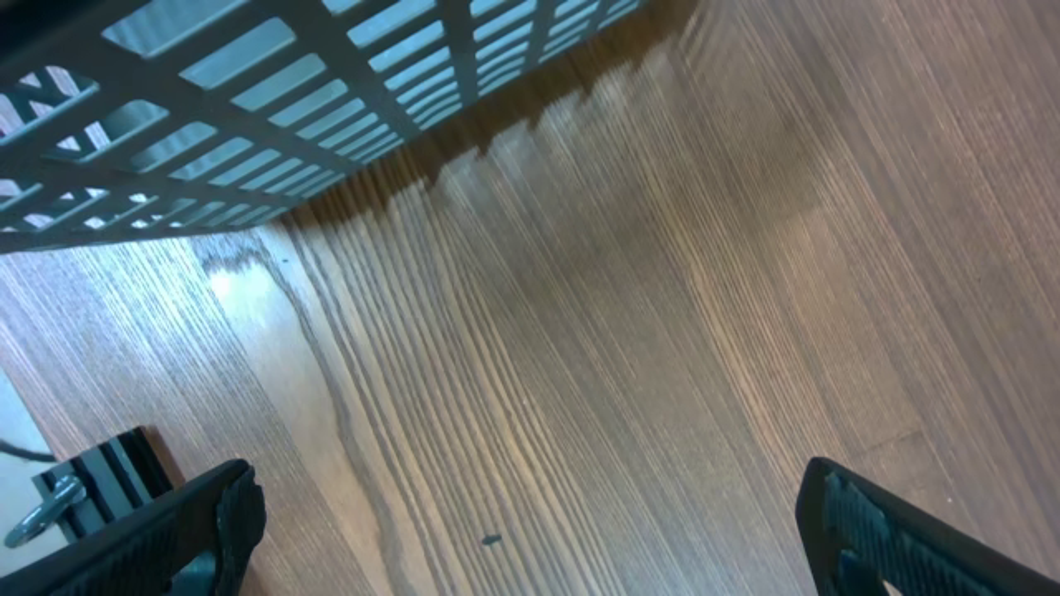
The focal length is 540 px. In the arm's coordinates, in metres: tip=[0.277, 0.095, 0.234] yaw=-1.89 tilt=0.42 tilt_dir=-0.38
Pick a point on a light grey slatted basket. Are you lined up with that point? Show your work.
Light grey slatted basket: at (196, 108)
Spot straight below the gripper: (519, 340)
Gap right in the picture ≈ -0.085 m
Gap up in the picture ≈ 0.081 m
Picture right, in the arm's axes = (cos(yaw), sin(yaw)) = (cos(-1.89), sin(-1.89)) = (-0.314, -0.949)
Picture up, in the arm's axes = (-sin(yaw), cos(yaw)) = (0.949, -0.314)
Move = gap right × picture right + gap up × picture up = -0.085 × (-0.314, -0.949) + 0.081 × (0.949, -0.314) = (0.104, 0.055) m
Target = tip + move = (0.277, 0.095) + (0.104, 0.055) = (0.381, 0.150) m
Distance to move = √(0.104² + 0.055²) = 0.118 m
Lined up (within 0.02 m)? 0.118 ≥ 0.02, so no
